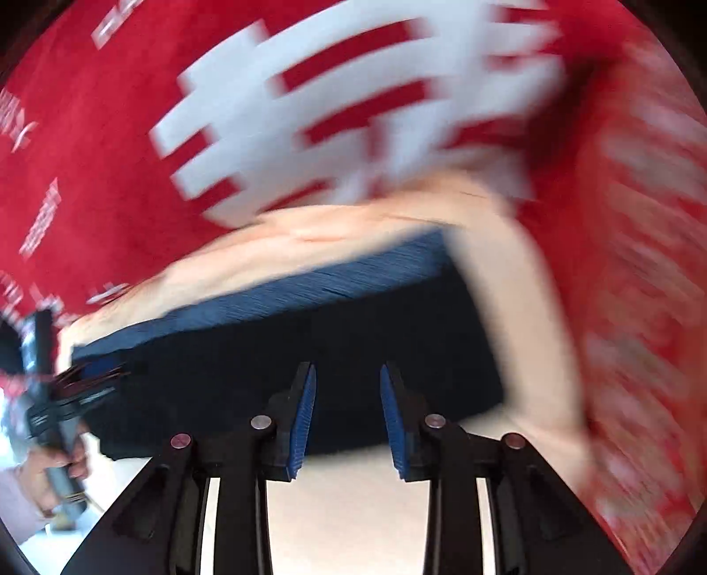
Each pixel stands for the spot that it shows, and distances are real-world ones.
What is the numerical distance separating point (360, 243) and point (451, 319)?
10.8cm

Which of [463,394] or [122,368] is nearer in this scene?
[463,394]

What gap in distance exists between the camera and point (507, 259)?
199 mm

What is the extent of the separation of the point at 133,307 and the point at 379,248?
1.462 ft

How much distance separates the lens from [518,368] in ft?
0.55

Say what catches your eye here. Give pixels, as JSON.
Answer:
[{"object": "large white emblem", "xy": [354, 97]}]

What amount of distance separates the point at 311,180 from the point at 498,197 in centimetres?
18.2

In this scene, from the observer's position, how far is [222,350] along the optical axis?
0.787 feet

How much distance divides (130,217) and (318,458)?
1.071 ft

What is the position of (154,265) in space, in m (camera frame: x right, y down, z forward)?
(-0.278, -0.053, 0.316)

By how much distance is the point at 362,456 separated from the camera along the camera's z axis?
0.18 m

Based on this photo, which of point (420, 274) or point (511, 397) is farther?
point (420, 274)

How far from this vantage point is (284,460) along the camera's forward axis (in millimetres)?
64

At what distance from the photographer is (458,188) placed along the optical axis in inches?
9.09

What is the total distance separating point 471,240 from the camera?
0.704 ft

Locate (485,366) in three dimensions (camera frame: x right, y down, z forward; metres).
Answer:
(0.100, 0.047, 0.178)

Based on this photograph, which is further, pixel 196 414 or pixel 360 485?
pixel 196 414

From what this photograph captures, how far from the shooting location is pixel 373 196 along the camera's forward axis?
0.816ft
